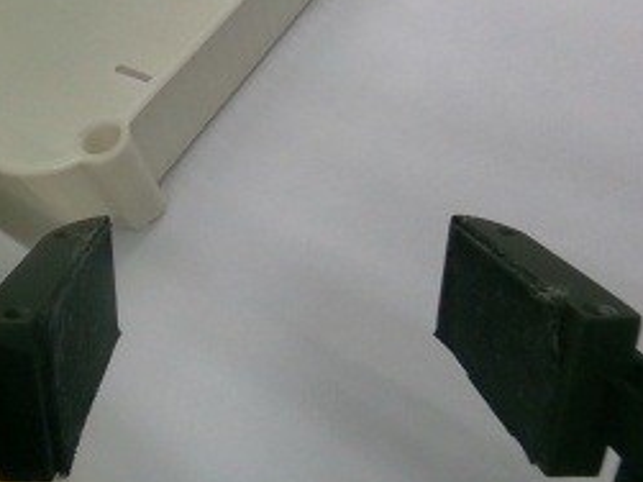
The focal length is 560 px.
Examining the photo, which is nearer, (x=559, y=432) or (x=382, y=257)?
(x=559, y=432)

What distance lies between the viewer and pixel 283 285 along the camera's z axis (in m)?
0.167

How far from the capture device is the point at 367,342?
6.15 inches

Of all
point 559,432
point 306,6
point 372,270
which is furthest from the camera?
point 306,6

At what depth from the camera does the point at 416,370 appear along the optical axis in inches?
5.96

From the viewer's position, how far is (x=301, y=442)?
14.4 cm

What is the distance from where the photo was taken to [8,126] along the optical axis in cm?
21.2

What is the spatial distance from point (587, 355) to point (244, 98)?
162 mm

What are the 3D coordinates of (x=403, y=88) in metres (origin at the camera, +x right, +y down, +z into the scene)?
(0.028, -0.054, 0.204)

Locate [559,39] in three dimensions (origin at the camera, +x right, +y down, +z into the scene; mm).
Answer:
(83, -71, 209)

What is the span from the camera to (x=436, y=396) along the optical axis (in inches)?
5.80

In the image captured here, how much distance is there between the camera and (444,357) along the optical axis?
15.2 centimetres

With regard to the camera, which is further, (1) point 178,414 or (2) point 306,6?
(2) point 306,6

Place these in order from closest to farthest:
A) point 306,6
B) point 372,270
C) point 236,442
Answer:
point 236,442, point 372,270, point 306,6

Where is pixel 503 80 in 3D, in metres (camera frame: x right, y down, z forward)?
(0.062, -0.055, 0.201)

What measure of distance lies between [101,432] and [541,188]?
0.483 ft

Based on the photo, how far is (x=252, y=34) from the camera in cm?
19.9

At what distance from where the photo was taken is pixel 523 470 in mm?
137

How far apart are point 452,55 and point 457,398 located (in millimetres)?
125

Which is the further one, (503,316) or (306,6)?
(306,6)

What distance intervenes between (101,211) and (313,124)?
0.080m

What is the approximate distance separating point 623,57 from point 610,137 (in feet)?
0.119

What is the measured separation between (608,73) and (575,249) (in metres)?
0.071
